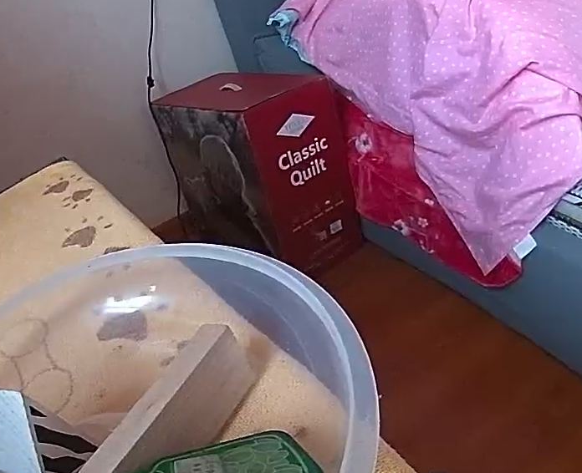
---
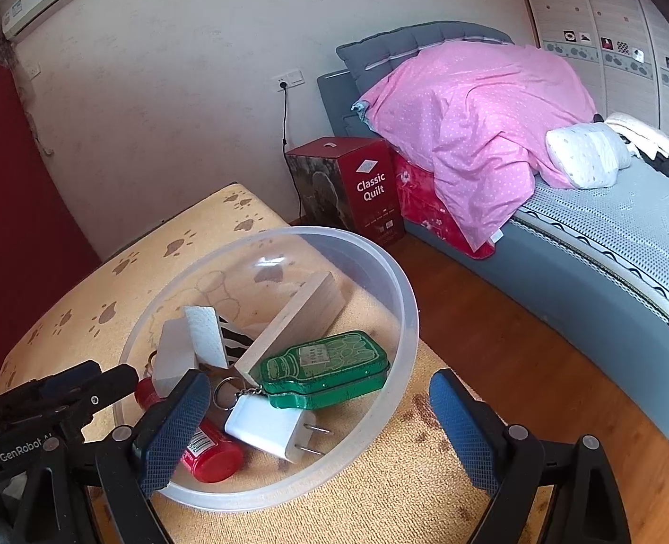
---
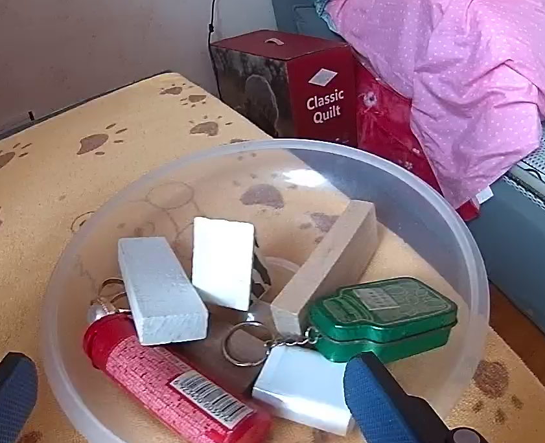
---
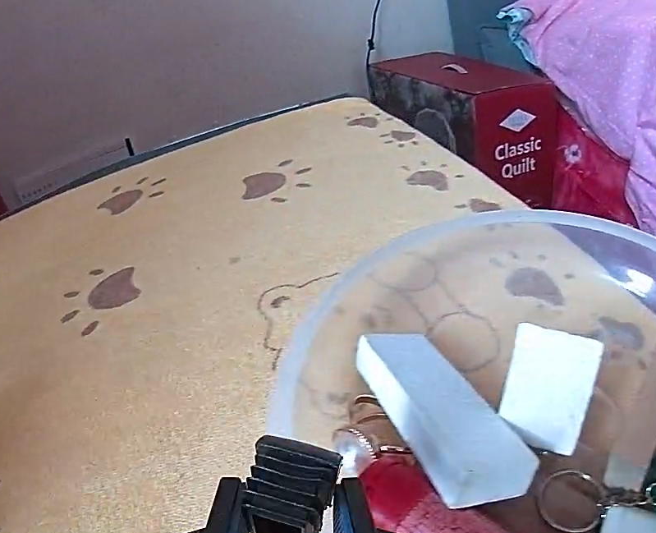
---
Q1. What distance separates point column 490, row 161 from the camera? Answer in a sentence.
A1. Point column 490, row 161 sits 46.8 inches from the camera.

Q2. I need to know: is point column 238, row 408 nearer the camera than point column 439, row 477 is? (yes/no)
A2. No

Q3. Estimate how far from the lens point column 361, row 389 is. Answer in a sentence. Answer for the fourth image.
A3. As far as I can tell, point column 361, row 389 is 8.4 inches from the camera.

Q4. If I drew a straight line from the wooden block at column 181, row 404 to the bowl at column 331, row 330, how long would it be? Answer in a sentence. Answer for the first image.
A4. The wooden block at column 181, row 404 and the bowl at column 331, row 330 are 2.4 inches apart.

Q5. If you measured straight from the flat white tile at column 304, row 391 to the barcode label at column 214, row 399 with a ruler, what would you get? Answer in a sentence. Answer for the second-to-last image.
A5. The flat white tile at column 304, row 391 and the barcode label at column 214, row 399 sit about 1.4 inches from each other.

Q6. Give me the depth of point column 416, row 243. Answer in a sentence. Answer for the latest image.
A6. Relative to the camera, point column 416, row 243 sits at a depth of 9.5 inches.

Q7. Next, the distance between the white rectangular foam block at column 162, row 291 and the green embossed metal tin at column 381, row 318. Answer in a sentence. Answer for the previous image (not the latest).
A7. Measured point to point, the white rectangular foam block at column 162, row 291 and the green embossed metal tin at column 381, row 318 are 3.9 inches apart.

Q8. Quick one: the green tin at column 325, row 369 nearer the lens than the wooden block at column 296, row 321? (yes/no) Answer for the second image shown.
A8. Yes

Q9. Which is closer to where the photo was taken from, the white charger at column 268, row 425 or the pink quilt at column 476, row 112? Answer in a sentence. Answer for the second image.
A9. Of the white charger at column 268, row 425 and the pink quilt at column 476, row 112, the lower depth value goes to the white charger.

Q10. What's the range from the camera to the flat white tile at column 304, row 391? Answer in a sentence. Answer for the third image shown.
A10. The camera is separated from the flat white tile at column 304, row 391 by 5.9 inches.

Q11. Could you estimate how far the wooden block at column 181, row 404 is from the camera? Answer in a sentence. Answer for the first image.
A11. The depth of the wooden block at column 181, row 404 is 6.9 inches.

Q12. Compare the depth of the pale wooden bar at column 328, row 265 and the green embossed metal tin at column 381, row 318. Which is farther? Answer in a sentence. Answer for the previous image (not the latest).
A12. Of the pale wooden bar at column 328, row 265 and the green embossed metal tin at column 381, row 318, the more remote from the camera is the pale wooden bar.

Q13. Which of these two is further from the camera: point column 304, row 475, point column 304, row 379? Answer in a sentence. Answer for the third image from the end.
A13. Between point column 304, row 475 and point column 304, row 379, the more distant from the lens is point column 304, row 379.

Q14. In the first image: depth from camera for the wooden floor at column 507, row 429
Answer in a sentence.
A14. The depth of the wooden floor at column 507, row 429 is 35.5 inches.

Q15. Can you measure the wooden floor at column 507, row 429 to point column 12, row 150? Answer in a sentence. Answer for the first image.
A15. The wooden floor at column 507, row 429 and point column 12, row 150 are 59.8 inches apart.

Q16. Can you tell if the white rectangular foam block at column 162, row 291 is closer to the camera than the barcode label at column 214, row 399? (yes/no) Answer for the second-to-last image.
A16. No

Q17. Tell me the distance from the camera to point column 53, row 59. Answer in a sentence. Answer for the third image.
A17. Seen from the camera, point column 53, row 59 lies at a depth of 50.5 inches.

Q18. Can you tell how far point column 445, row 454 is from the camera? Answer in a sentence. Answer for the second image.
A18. Point column 445, row 454 is at a depth of 4.7 inches.

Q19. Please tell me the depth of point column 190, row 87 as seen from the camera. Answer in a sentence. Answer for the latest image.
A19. Point column 190, row 87 lies at roughly 57.0 inches from the camera.

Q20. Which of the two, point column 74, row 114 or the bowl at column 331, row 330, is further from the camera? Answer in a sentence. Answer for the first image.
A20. Of point column 74, row 114 and the bowl at column 331, row 330, the more distant from the viewpoint is point column 74, row 114.

